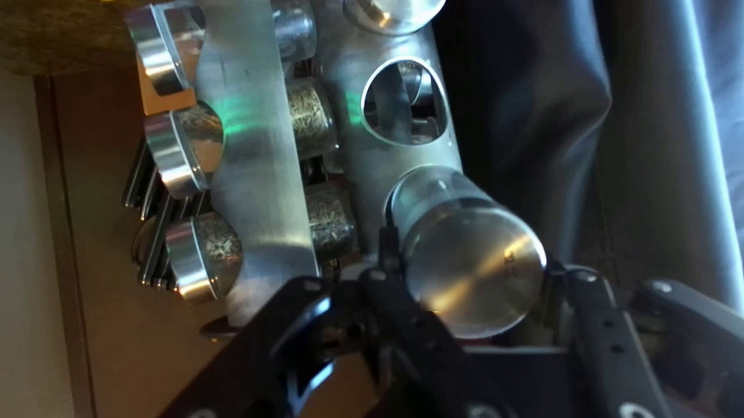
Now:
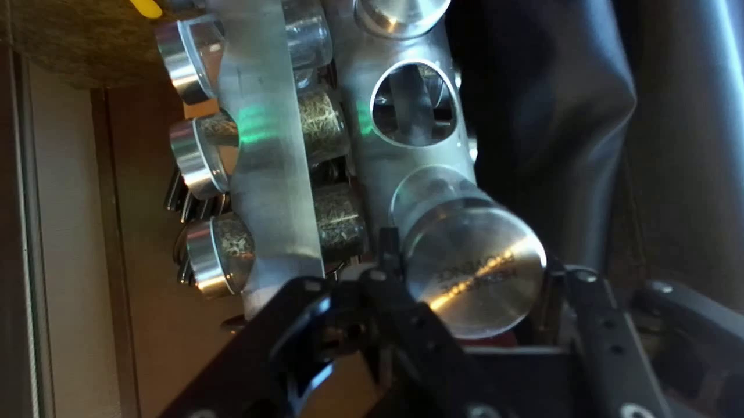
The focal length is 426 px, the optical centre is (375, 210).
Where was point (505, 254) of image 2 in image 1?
moved
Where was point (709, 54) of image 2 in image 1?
[678, 59]
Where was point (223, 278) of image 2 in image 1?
[207, 283]
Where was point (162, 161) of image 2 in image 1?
[114, 155]
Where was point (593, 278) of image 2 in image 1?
on the gripper
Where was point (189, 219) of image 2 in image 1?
[150, 216]
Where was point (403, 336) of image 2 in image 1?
on the gripper
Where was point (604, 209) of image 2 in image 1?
[578, 206]
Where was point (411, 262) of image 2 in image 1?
moved
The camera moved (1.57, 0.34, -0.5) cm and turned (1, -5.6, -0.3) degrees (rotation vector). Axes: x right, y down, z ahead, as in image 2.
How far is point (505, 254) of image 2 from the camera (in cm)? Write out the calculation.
In image 1: it moved, so can't triangulate
Depth ~ 13.8 cm
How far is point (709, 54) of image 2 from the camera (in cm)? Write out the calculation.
In image 1: (678, 59)
Lens distortion: small
With the camera's turn undone = (678, 59) rotated by (-1, 5.6, 0.3) degrees = (744, 57)
Shift in x = 744 - 709 = 35 px
Pixels from centre = 744 - 375 = 369 px
Depth = (focal length * move right - pixels from centre * move ahead) / shift = (426 * 1.57 - 369 * (-0.5)) / 35 = (668.82 - (-184.5)) / 35 = 853.32 / 35 = 24.4 cm
